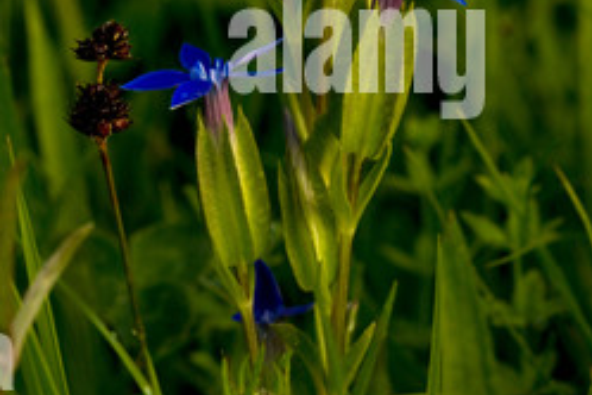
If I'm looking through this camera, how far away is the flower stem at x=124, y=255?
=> 0.227 meters
